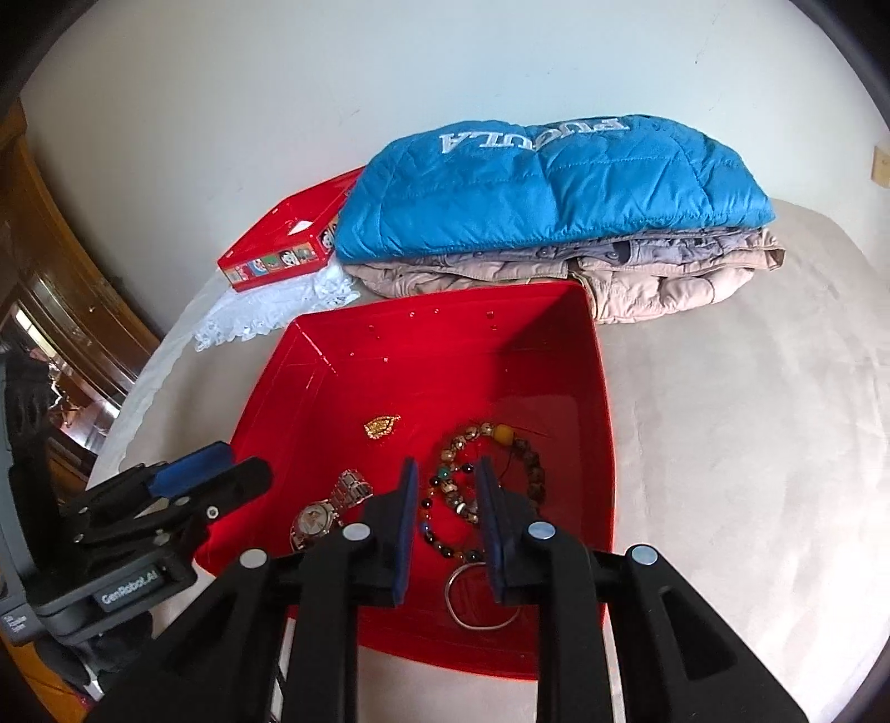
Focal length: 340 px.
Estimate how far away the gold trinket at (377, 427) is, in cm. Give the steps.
Real size ≈ 3.0 cm
Edges: (365, 433), (399, 418)
Apparent size = √((399 - 365)² + (433 - 418)²) = 37 px
Depth = focal length × real size / apparent size = 340 × 3.0 / 37 = 27.6 cm
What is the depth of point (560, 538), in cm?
7.4
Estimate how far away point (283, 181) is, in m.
0.578
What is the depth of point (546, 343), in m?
0.265
